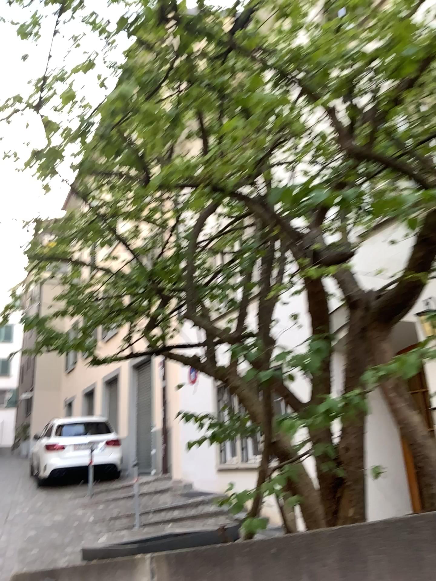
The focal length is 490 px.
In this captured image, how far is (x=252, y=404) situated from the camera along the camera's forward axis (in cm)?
227

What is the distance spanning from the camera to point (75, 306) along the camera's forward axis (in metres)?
2.48

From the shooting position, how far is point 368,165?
6.15ft

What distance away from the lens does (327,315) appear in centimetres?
176

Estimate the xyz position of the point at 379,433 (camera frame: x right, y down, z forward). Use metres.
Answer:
(0.54, 0.49, 1.64)

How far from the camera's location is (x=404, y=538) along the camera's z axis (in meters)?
1.03

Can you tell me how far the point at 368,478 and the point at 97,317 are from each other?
1.53m

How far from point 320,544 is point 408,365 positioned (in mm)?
516

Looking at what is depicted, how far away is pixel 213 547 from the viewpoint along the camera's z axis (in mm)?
1445

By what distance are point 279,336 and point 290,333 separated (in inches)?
2.8

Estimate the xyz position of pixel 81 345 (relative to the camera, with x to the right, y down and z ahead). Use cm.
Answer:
(-75, 31, 264)

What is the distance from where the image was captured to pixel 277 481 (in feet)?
6.64

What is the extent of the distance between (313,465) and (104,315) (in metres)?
1.29

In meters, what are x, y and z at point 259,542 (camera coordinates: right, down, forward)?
(0.11, 0.70, 1.35)

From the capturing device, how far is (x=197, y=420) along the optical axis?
2.38 m

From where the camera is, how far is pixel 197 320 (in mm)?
2227
